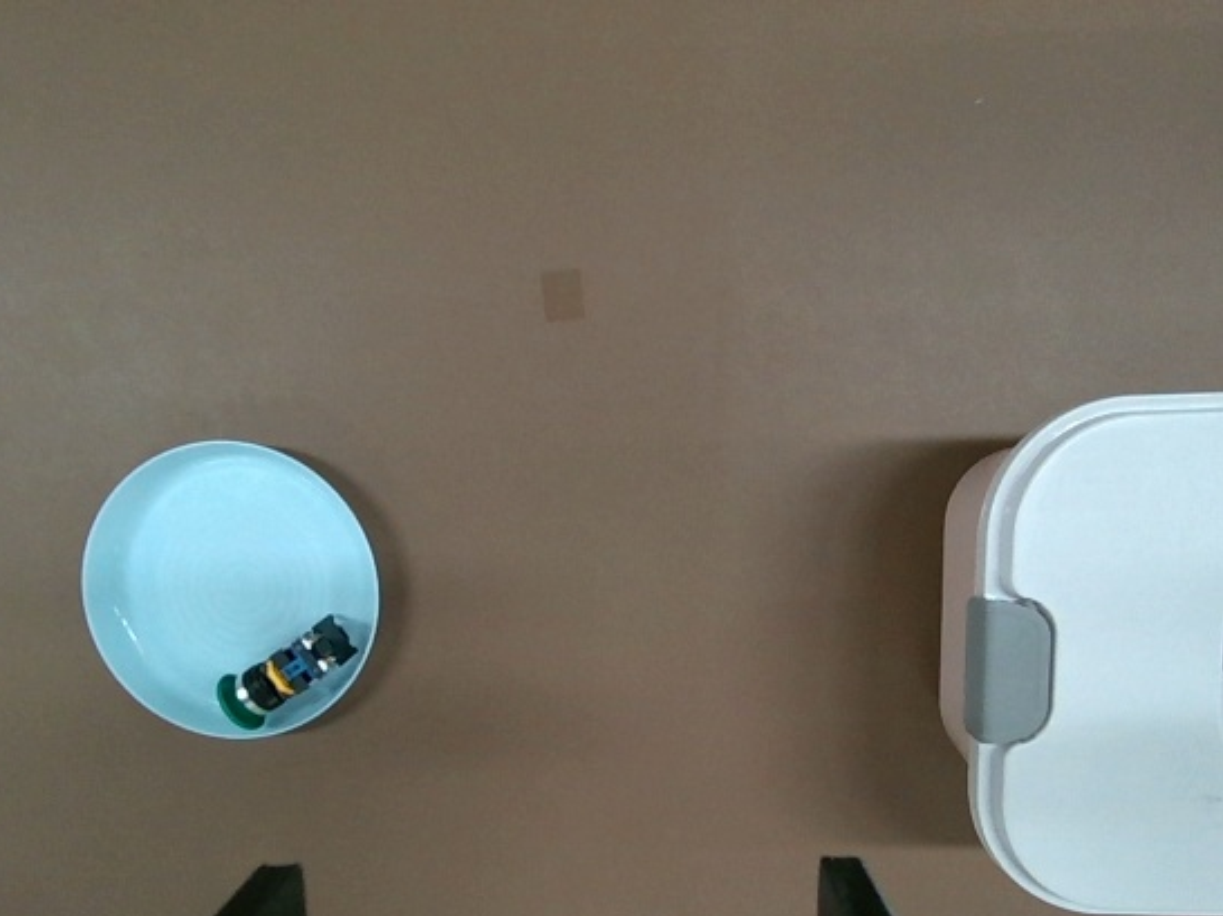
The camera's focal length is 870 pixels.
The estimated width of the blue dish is 185 millimetres.
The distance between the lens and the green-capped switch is 512 millimetres.
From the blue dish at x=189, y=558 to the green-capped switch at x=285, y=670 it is 104 millimetres.
